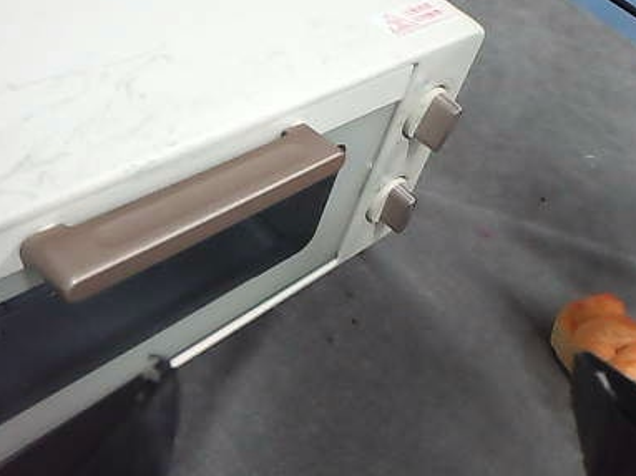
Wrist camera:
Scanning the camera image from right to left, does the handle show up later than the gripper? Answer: Yes.
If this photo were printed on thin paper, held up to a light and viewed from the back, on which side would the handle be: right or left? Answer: Right.
